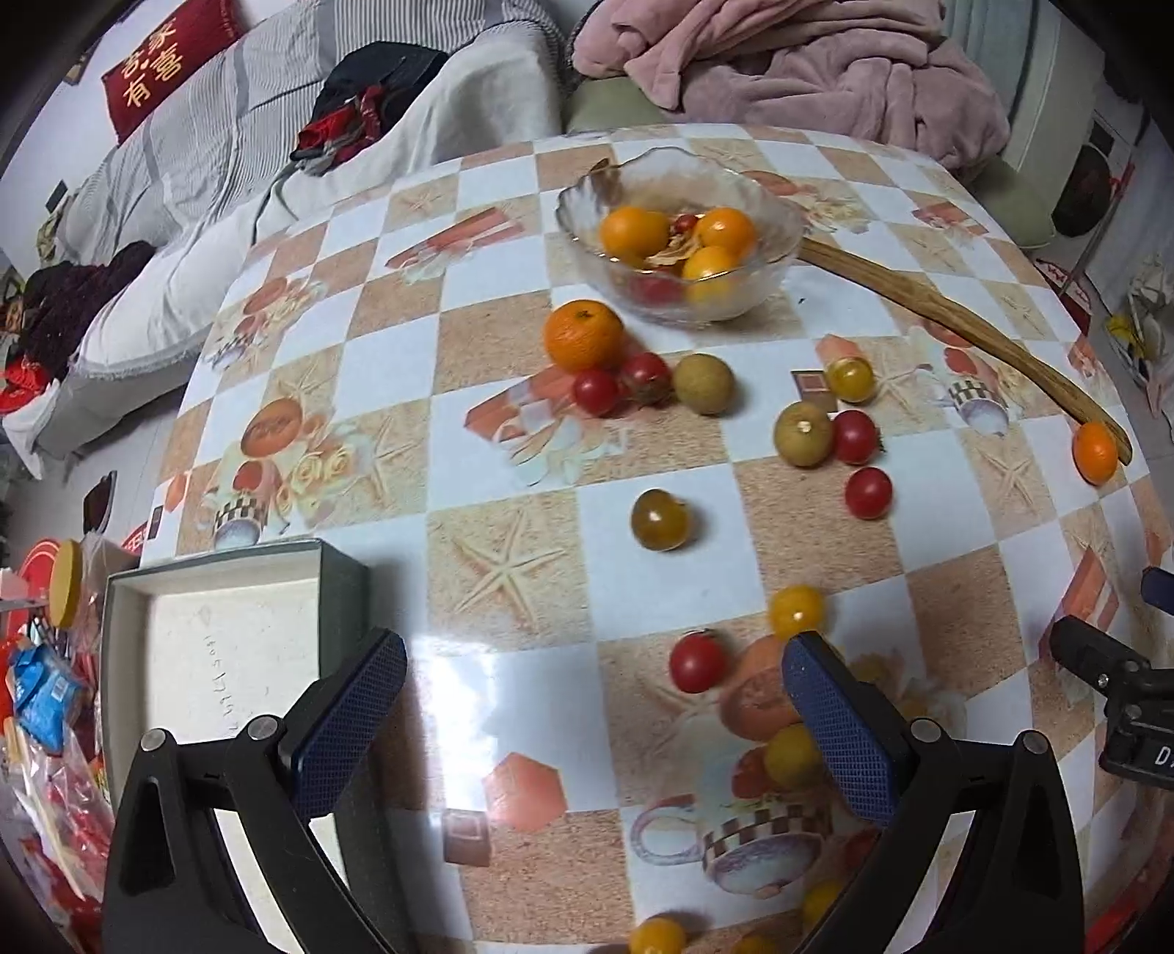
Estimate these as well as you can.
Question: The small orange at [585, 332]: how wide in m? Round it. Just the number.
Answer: 0.04

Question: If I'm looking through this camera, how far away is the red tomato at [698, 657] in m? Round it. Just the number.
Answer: 0.14

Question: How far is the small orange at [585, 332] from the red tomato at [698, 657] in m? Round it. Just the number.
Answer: 0.14

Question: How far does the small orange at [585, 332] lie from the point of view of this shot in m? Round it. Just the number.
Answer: 0.19

